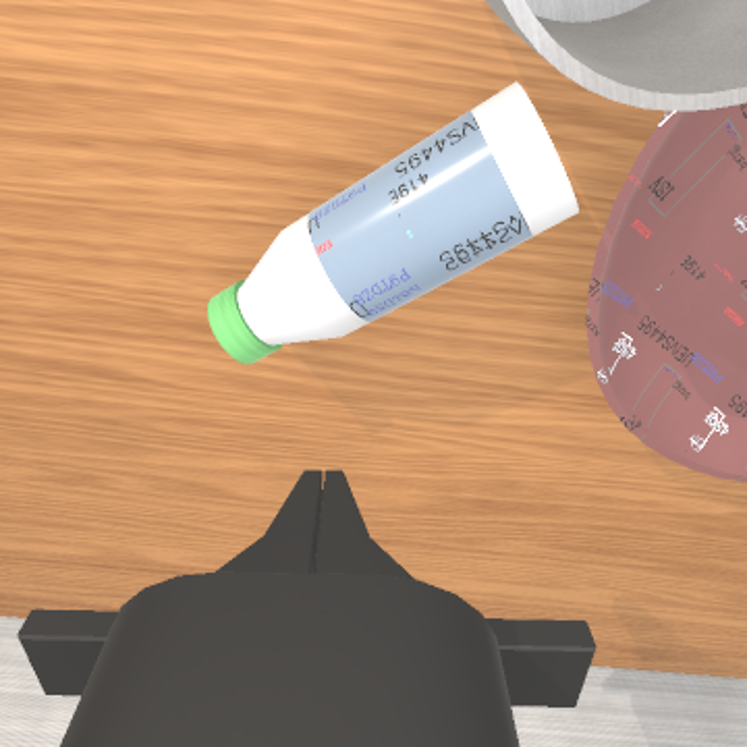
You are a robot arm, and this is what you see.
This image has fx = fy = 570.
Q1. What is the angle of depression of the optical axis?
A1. 52 deg

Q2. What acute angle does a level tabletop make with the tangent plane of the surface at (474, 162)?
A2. 41 deg

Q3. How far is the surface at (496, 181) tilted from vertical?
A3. 70 deg

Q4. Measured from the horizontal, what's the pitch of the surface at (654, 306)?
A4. 23 deg

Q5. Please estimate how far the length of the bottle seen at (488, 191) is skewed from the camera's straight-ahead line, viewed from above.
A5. 58 deg

